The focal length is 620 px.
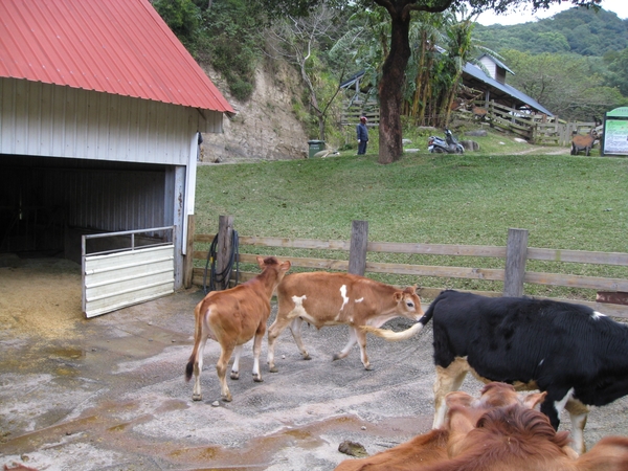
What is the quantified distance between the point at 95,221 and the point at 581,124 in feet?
87.8

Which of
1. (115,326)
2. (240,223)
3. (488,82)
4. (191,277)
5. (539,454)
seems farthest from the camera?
(488,82)

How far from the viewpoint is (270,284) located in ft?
27.3

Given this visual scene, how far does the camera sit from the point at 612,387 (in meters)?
5.34

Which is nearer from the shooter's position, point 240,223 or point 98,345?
point 98,345

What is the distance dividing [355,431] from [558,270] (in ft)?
21.4

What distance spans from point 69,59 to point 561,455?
9.93 metres

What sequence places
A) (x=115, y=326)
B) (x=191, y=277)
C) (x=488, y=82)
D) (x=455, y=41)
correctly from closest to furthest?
1. (x=115, y=326)
2. (x=191, y=277)
3. (x=455, y=41)
4. (x=488, y=82)

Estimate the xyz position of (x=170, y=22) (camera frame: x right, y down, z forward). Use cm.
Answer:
(-700, -1036, 3025)

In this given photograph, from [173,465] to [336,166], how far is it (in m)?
17.1

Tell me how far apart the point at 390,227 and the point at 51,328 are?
767cm

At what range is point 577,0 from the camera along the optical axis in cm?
1859

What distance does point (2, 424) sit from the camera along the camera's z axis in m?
5.97

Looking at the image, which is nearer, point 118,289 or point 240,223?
point 118,289

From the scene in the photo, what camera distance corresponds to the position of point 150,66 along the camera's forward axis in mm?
11609

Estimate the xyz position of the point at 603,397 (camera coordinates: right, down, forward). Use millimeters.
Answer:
(2503, 1399, 5379)

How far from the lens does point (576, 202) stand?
49.4ft

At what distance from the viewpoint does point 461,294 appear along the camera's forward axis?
20.7 feet

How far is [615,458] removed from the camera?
2.32m

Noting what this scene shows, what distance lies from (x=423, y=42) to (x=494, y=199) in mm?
18199

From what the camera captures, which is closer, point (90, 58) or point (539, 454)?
point (539, 454)

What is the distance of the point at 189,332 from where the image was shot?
974cm

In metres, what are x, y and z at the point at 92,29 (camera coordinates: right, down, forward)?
(-4.06, -3.77, 11.41)
